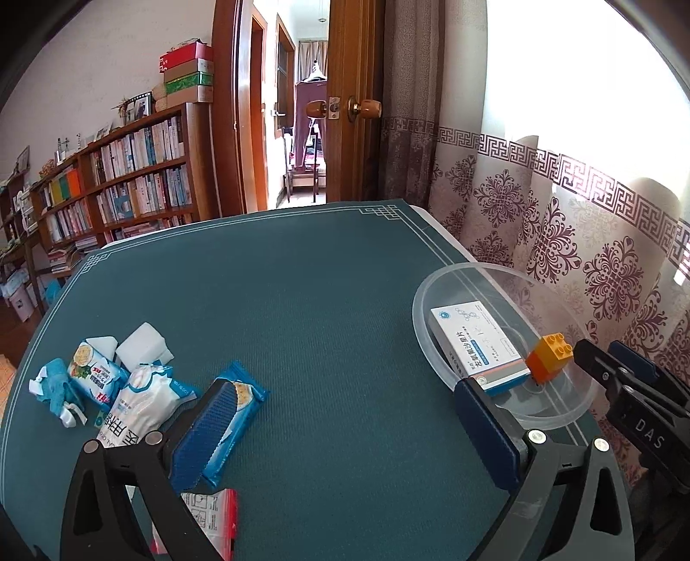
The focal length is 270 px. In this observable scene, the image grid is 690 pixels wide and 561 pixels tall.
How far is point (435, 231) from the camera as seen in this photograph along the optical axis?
450 millimetres

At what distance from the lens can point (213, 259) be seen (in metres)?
0.368

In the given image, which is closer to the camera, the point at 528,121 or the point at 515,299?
the point at 515,299

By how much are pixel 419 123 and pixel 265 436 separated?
2.933 ft

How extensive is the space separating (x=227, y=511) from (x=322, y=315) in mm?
213

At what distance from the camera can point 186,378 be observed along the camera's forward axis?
21.5 cm

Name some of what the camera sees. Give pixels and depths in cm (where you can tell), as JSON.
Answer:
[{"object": "bookshelf", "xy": [121, 185]}, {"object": "blue packet", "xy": [242, 423], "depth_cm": 17.0}, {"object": "clear plastic bowl", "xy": [436, 359]}, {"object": "yellow-orange toy brick", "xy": [547, 359], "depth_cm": 19.8}, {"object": "green mat", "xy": [281, 302], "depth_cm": 30.1}, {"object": "white medicine box", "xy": [479, 343], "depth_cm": 21.7}]

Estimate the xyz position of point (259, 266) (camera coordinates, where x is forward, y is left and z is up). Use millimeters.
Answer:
(352, 122, 51)

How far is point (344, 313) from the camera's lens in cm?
29.0

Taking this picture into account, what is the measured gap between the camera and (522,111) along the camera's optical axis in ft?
1.189

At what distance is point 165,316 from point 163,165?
3.736ft

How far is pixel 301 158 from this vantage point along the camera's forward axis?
2.392 m

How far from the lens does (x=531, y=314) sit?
0.952ft

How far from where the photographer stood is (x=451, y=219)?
0.748m

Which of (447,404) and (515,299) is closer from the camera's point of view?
(447,404)

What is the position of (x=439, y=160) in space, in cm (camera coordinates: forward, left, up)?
(66.8, -27.1, 42.1)

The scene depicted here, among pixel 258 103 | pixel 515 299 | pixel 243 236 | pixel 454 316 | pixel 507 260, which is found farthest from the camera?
pixel 258 103

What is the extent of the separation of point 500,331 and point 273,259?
305 mm
